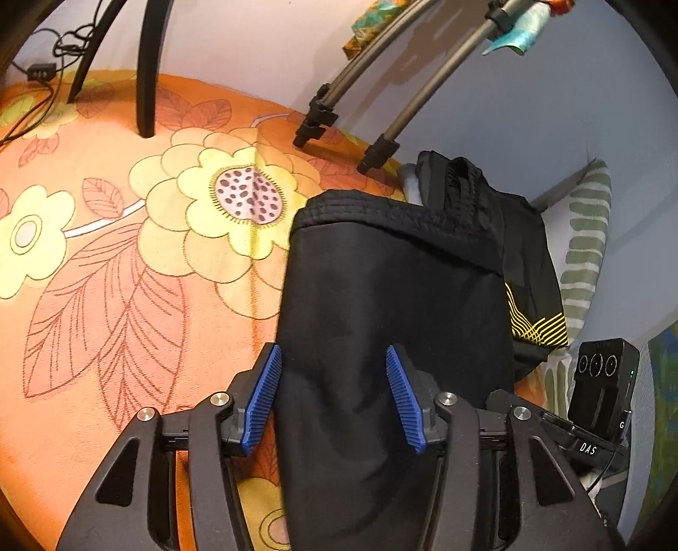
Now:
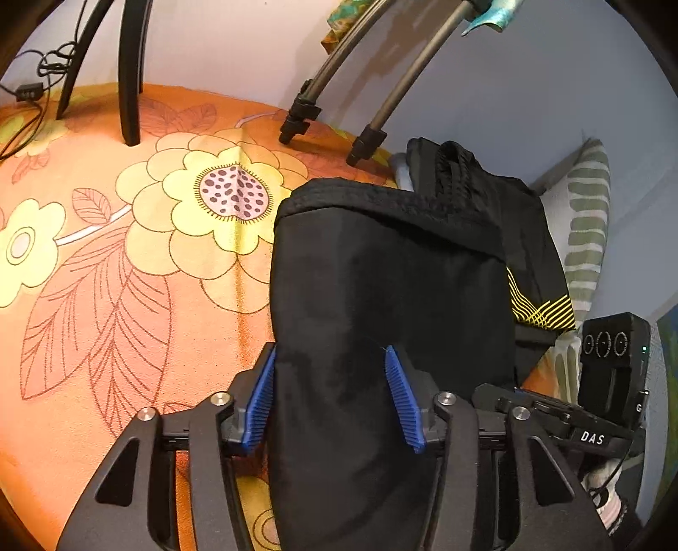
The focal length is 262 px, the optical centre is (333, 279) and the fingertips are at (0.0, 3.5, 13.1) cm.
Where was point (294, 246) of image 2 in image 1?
[309, 257]
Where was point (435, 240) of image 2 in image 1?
[441, 254]
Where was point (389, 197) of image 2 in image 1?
[402, 211]
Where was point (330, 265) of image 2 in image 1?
[343, 276]
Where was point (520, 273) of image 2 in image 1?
[518, 289]
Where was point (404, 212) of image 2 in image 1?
[416, 227]
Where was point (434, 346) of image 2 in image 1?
[437, 358]
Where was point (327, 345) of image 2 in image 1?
[337, 353]
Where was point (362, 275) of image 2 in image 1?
[371, 286]
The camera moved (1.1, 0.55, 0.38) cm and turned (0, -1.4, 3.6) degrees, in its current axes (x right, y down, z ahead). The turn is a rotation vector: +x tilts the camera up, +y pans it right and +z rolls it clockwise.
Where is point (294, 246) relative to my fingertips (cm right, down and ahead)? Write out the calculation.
Match in image 1: (309, 257)
Lens distortion: small
With the camera's turn undone = (309, 257) rotated by (0, 1.4, -3.6) degrees = (314, 258)
Parallax in x = 314 − 294 = 20 px
Pixels from centre = 314 − 333 = -19 px
Depth = (focal length × move right − pixels from centre × move ahead) ÷ parallax = (262 × 1.1 − (-19) × 0.38) ÷ 20 = (288.2 − (-7.22)) ÷ 20 = 295.42 ÷ 20 = 14.8 cm
Right of the camera = (x − centre x) × depth ÷ focal length = (294 − 333) × 14.8 ÷ 262 = -2.2 cm
Down from the camera = (y − centre y) × depth ÷ focal length = (246 − 279) × 14.8 ÷ 262 = -1.9 cm
From the fingertips = (right, down, depth) − fingertips = (-2.2, -1.9, 14.8) − (0.0, 3.5, 13.1) = (-2.2, -5.4, 1.7) cm
Between the fingers? no
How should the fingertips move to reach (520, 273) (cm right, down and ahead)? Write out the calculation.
Match in image 1: (518, 289)
Lens distortion: too large to triangulate
Depth ≈ 23.7 cm
Right of the camera ≈ 20.8 cm
Down from the camera ≈ -0.6 cm
From the fingertips = (right, down, depth) − fingertips = (20.8, -0.6, 23.7) − (0.0, 3.5, 13.1) = (20.8, -4.1, 10.6) cm
Between the fingers? no
